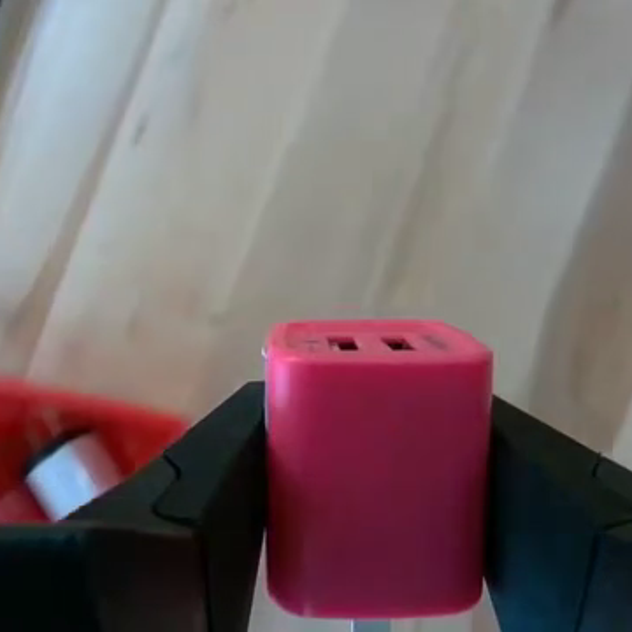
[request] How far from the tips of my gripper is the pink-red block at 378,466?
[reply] 3.0 centimeters
